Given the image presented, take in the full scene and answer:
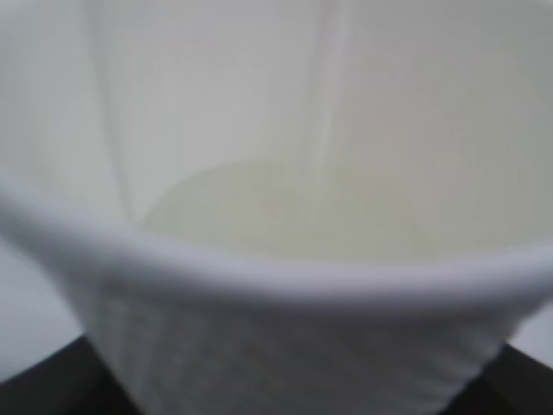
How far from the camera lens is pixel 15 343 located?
0.198m

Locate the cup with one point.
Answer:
[276,286]

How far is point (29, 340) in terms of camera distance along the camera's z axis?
20.1 cm

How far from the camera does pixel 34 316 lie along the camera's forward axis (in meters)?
0.211

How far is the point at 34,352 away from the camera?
0.196 meters

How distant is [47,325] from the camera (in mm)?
208
